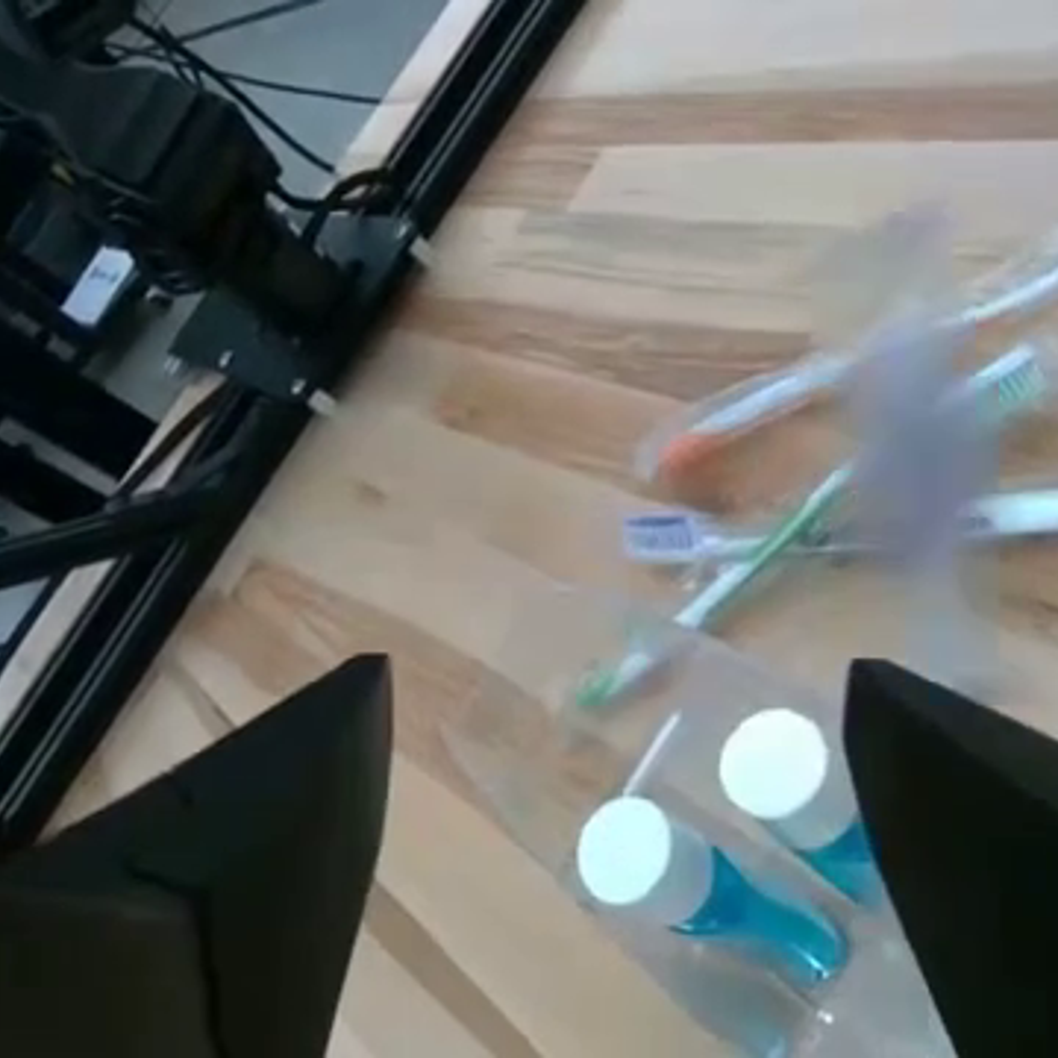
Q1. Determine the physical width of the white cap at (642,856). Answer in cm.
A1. It's about 2.0 centimeters across.

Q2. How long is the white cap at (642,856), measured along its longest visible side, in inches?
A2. Approximately 1.1 inches.

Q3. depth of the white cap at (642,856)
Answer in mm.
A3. 197 millimeters, roughly.

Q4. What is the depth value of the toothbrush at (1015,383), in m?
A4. Depth: 0.298 meters.

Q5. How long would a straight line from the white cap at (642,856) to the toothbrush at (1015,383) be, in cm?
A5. Approximately 20.0 centimeters.

